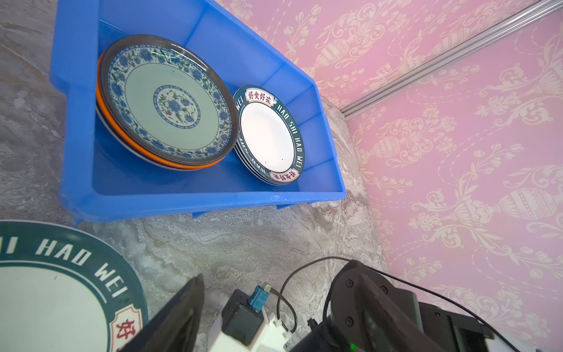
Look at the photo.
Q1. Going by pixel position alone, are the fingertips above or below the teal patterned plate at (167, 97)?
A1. below

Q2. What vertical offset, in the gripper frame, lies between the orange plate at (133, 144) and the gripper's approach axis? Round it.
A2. up 3 cm

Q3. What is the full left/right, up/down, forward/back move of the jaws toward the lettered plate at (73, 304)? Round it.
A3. left 16 cm, down 7 cm, forward 3 cm

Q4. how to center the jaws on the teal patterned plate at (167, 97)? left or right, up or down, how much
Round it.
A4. left 13 cm, up 6 cm

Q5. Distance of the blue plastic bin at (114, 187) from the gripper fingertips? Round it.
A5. approx. 19 cm

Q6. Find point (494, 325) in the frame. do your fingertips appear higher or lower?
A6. higher

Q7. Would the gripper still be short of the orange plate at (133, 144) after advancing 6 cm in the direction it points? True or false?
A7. true

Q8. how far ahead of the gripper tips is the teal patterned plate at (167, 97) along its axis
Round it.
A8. approx. 19 cm

